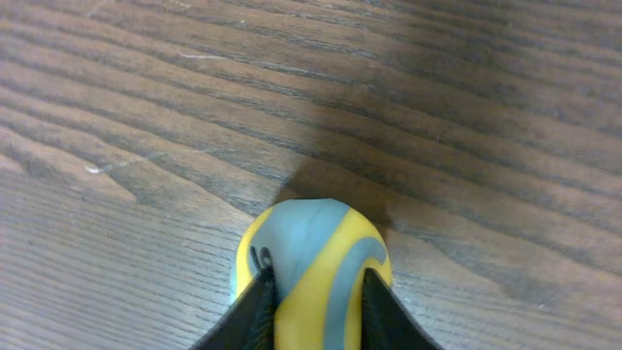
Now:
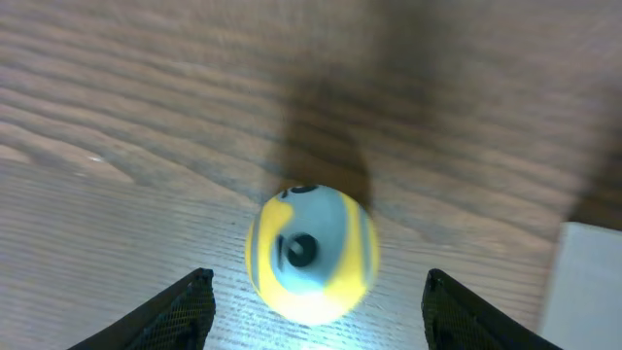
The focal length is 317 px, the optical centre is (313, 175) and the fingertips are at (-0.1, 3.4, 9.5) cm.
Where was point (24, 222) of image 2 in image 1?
[16, 241]
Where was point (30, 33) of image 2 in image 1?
[21, 17]
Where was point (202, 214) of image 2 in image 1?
[216, 243]
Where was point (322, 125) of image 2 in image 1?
[368, 133]
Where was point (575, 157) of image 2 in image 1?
out of view
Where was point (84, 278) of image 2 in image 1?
[81, 310]
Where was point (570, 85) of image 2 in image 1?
out of view
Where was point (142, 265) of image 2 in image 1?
[144, 300]
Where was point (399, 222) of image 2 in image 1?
[472, 268]
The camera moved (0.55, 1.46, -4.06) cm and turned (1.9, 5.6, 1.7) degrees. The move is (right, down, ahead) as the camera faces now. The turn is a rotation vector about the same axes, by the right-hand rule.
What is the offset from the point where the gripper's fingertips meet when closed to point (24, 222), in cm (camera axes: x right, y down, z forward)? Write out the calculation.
Same point in image 1: (16, 241)
Lens distortion: small
With the camera's turn undone = (16, 241) rotated by (-1.9, -5.6, -1.7) degrees = (-49, 270)
Shift in x = -49 - 24 = -73 px
Pixels from centre = -49 - 313 = -362 px
Depth = (focal length · move right - pixels from centre · move ahead) / shift = (317 · 0.55 - (-362) · (-4.06)) / (-73) = (174.35 - 1469.72) / (-73) = -1295.37 / (-73) = 17.7 cm
Right of the camera ≈ -16.3 cm
Down from the camera ≈ 2.7 cm
Offset = (right, down, depth) - fingertips = (-16.3, 2.7, 17.7) - (-0.1, 3.4, 9.5) = (-16.2, -0.7, 8.2) cm
Between the fingers? no
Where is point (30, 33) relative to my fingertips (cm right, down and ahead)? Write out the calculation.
Same point in image 1: (21, 17)
Lens distortion: small
With the camera's turn undone = (21, 17) rotated by (-1.9, -5.6, -1.7) degrees = (-41, 24)
Shift in x = -41 - 30 = -71 px
Pixels from centre = -41 - 313 = -354 px
Depth = (focal length · move right - pixels from centre · move ahead) / shift = (317 · 0.55 - (-354) · (-4.06)) / (-71) = (174.35 - 1437.24) / (-71) = -1262.89 / (-71) = 17.8 cm
Right of the camera ≈ -16.1 cm
Down from the camera ≈ -8.1 cm
Offset = (right, down, depth) - fingertips = (-16.1, -8.1, 17.8) - (-0.1, 3.4, 9.5) = (-16.0, -11.5, 8.3) cm
Between the fingers? no
